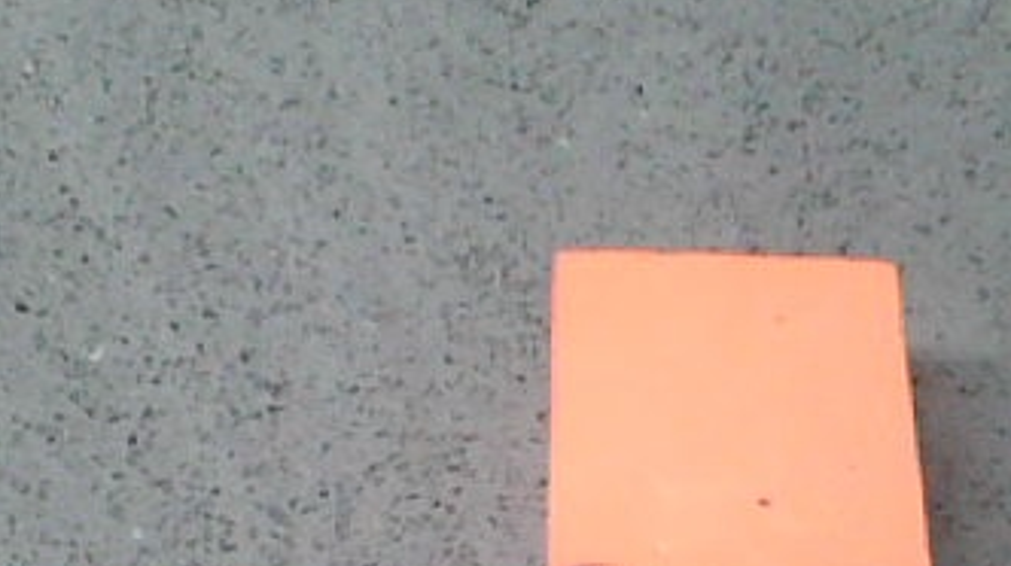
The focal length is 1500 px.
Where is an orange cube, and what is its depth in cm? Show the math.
Position in the image: (732, 394)
Endpoints: (552, 477), (921, 483)
Size in pixels = √((921 − 552)² + (483 − 477)²) = 369 px
Physical size ≈ 5.9 cm
Distance = focal length × physical size / size in pixels = 1500 × 5.9 / 369 = 24.0 cm
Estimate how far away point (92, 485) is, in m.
0.31
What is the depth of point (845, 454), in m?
0.24
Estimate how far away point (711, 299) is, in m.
0.26
